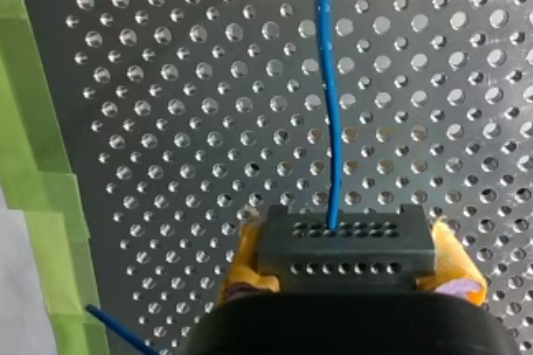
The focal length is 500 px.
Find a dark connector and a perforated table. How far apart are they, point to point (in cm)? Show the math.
Dark connector: at (345, 240), depth ≈ 12.7 cm
Perforated table: at (522, 126), depth ≈ 27.8 cm
Offset in the image plane ≈ 11.0 cm
Depth offset = 27.8 - 12.7 = 15.1 cm
Distance = √(offset in the image plane² + depth offset²) = √(11.0² + 15.1²) = 18.7 cm
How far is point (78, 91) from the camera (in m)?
0.289
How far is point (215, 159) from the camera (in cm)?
29.9
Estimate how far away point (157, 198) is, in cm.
31.3
